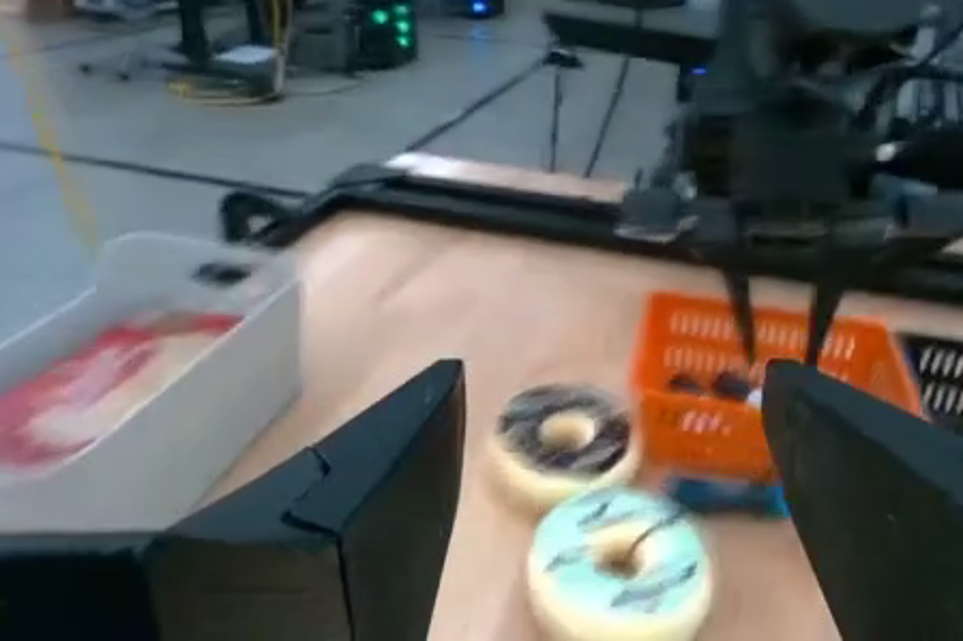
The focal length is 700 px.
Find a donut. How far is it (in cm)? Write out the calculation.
Location: (620, 575)
Endpoints: (528, 564), (708, 564)
Span in pixels = 708 - 528 = 180 px
True span ~ 7.9 cm
Depth = focal length * true span / span in pixels = 700 * 7.9 / 180 = 30.7 cm
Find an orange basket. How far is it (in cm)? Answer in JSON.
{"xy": [702, 429], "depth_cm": 37.2}
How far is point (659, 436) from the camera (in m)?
0.383
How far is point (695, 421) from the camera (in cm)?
36.9
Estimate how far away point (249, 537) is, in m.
0.057
